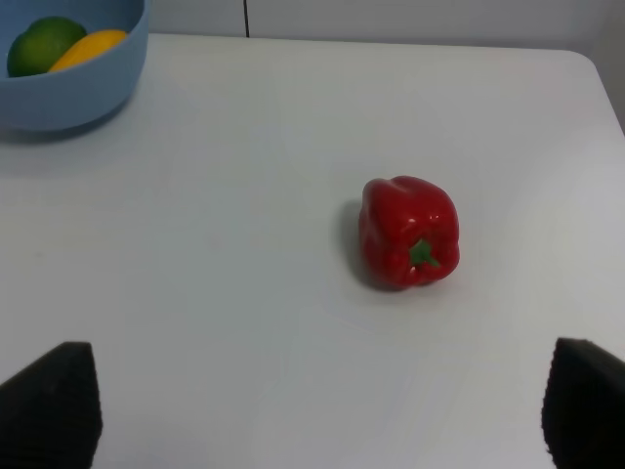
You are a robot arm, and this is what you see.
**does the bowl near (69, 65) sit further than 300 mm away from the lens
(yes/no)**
Yes

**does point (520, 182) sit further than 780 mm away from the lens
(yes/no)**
No

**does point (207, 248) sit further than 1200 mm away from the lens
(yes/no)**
No

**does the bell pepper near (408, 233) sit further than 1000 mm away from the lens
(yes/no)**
No

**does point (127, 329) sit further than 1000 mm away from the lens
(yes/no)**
No

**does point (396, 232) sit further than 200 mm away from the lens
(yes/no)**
Yes

